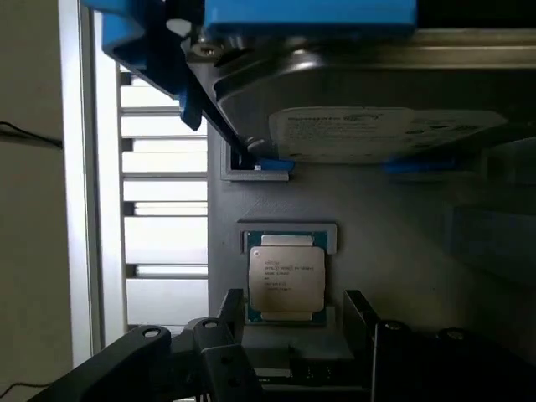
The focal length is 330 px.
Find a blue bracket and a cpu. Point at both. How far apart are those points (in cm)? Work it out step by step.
Blue bracket: pixel (310, 16), depth ≈ 3.7 cm
Cpu: pixel (286, 280), depth ≈ 17.7 cm
Offset across the image ≈ 6.2 cm
Depth offset = 17.7 - 3.7 = 14.0 cm
Total distance = √(offset across the image² + depth offset²) = √(6.2² + 14.0²) = 15.3 cm
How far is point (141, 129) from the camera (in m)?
0.20
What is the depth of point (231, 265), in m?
0.19
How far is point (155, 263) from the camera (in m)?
0.20
